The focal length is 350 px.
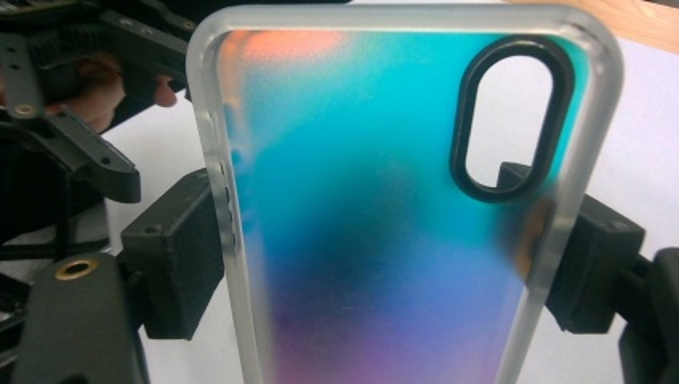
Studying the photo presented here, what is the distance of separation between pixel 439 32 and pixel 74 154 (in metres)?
0.144

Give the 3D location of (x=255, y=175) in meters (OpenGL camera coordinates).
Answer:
(-0.019, 0.004, -0.079)

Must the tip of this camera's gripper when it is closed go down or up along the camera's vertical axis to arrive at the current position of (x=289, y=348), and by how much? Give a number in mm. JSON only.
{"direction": "down", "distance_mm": 38}

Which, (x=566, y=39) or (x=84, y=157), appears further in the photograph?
(x=84, y=157)

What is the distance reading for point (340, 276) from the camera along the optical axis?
89 mm

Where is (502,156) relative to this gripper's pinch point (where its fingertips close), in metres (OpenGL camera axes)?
(0.120, 0.035, -0.161)

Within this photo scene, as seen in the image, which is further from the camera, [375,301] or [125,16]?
[125,16]

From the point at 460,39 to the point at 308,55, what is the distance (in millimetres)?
29

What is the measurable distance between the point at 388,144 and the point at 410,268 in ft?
0.104

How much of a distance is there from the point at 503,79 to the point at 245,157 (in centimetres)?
32.3

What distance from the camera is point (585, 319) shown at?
78 millimetres

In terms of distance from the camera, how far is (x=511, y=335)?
9.2 cm

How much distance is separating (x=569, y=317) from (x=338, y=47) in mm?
79

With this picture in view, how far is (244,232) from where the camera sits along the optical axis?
3.37 inches

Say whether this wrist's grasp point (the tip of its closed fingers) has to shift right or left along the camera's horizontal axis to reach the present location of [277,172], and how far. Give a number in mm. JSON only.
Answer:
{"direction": "left", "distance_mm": 23}

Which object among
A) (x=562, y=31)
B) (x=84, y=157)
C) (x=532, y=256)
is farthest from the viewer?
(x=84, y=157)

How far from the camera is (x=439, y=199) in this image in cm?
7.8

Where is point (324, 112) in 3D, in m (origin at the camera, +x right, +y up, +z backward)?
(-0.003, 0.016, -0.072)

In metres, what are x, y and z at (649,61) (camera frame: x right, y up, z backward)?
(0.266, 0.112, -0.296)

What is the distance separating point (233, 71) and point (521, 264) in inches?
3.08

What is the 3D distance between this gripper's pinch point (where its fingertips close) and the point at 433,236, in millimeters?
34

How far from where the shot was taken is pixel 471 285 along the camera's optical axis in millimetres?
86

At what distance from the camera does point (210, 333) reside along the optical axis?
0.792 feet

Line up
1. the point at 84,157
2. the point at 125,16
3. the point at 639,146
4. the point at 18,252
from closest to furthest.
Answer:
the point at 84,157 < the point at 125,16 < the point at 639,146 < the point at 18,252

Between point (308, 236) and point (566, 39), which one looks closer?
point (566, 39)

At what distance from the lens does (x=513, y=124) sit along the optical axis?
291 mm

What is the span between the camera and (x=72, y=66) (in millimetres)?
194
